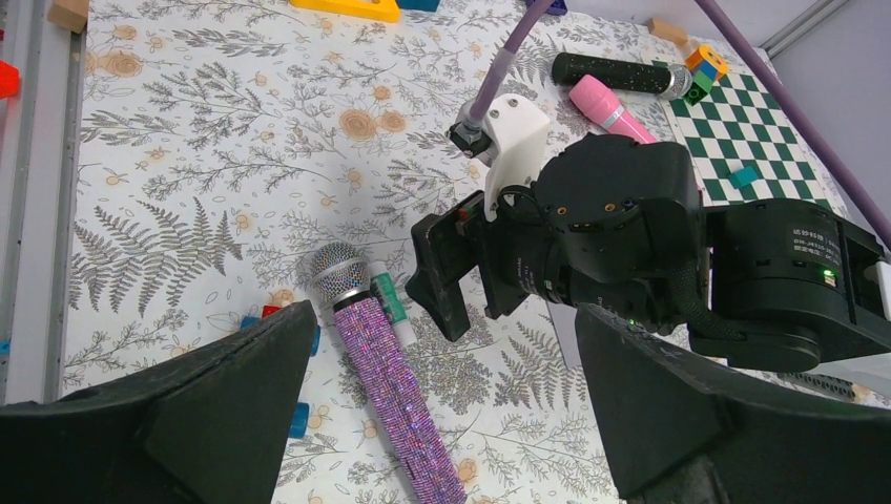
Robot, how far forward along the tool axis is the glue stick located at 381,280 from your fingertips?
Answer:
The glue stick located at 381,280 is 168 millimetres ahead.
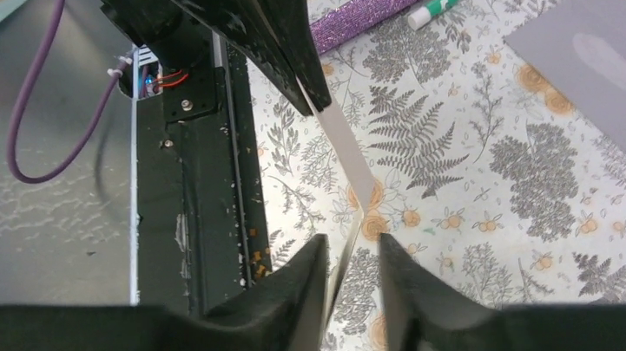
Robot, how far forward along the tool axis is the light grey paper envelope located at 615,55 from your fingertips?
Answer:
The light grey paper envelope located at 615,55 is 316 millimetres ahead.
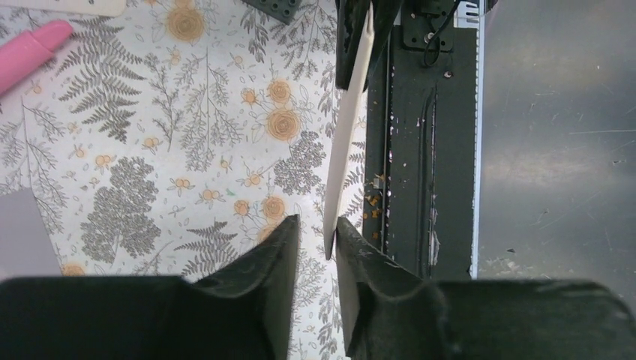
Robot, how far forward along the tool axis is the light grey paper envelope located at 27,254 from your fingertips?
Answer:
The light grey paper envelope located at 27,254 is 93 millimetres ahead.
